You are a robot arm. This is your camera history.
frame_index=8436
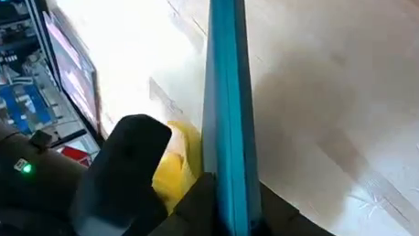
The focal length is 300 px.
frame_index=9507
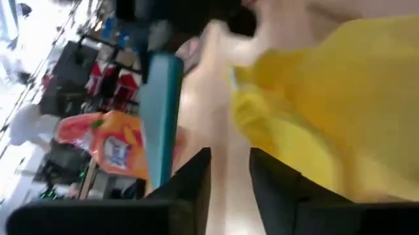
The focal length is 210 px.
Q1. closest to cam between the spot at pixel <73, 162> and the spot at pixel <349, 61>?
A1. The spot at pixel <349, 61>

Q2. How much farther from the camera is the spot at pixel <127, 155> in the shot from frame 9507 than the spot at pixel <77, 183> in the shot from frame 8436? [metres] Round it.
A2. 0.19 m

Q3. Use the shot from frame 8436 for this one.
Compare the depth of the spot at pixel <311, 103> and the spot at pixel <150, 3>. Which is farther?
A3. The spot at pixel <150, 3>

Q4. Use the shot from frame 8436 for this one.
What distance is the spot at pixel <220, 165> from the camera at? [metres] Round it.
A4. Roughly 0.07 m

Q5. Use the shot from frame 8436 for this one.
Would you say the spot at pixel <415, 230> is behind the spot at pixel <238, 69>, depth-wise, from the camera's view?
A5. Yes

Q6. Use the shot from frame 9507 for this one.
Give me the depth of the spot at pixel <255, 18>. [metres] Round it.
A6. Roughly 0.21 m

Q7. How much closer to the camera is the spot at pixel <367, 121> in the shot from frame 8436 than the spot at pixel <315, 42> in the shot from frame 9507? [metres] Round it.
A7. 0.07 m

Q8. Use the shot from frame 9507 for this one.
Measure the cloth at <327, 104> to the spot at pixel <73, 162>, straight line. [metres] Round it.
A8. Roughly 3.24 m

